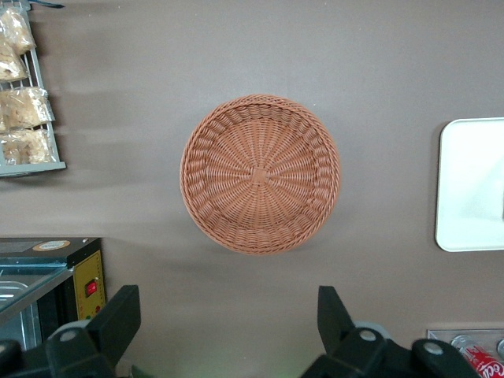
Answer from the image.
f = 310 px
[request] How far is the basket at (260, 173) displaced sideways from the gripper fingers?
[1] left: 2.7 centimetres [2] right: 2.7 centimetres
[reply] 2
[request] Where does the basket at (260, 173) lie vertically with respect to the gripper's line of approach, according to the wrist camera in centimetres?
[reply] up: 1.7 centimetres
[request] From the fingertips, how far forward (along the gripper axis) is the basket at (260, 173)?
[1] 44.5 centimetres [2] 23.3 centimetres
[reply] 1
